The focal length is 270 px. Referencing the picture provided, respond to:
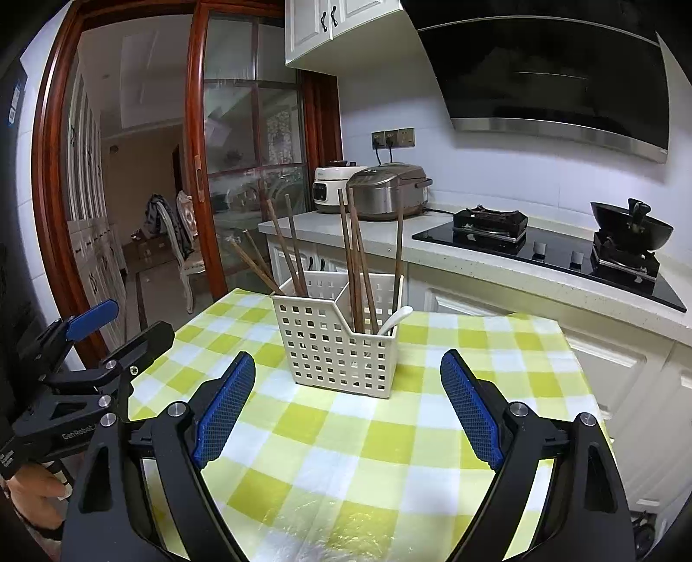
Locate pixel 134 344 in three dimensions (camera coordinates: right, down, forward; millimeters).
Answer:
(-116, 32, 109)

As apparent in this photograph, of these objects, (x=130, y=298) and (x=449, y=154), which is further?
(x=130, y=298)

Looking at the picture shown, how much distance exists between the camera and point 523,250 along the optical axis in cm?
55.9

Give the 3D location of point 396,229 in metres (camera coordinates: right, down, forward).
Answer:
(0.158, -0.185, 0.848)

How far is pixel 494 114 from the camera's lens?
28.06 inches

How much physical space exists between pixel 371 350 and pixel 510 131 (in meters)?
0.965

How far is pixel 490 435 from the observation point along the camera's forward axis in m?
0.070

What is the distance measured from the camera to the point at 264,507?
0.192 m

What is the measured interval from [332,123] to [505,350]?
58.44 inches

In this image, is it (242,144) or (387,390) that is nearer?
(387,390)

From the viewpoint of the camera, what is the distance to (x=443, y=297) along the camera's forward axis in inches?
25.53

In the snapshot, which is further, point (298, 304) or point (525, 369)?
point (525, 369)

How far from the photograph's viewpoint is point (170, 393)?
341 mm

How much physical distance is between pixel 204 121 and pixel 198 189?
1.128 feet

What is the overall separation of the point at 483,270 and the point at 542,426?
0.512m

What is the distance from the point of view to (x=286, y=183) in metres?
1.421

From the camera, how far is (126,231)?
12.111 feet
